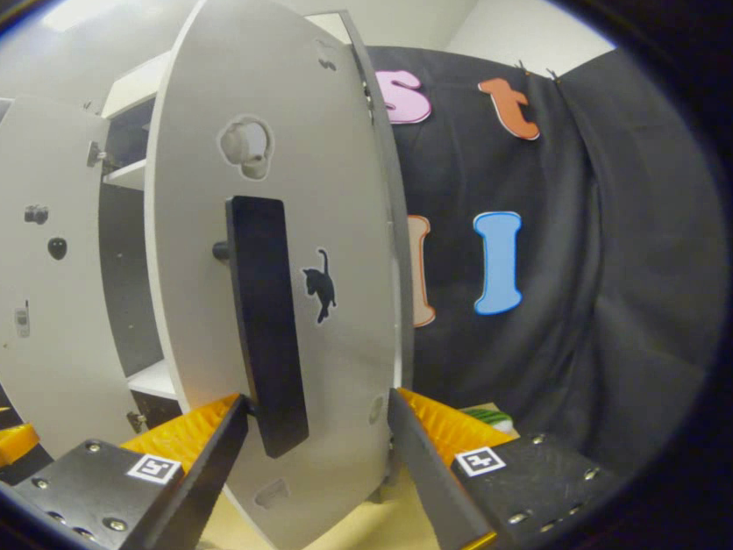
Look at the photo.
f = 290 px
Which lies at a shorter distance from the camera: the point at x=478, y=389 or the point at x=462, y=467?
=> the point at x=462, y=467
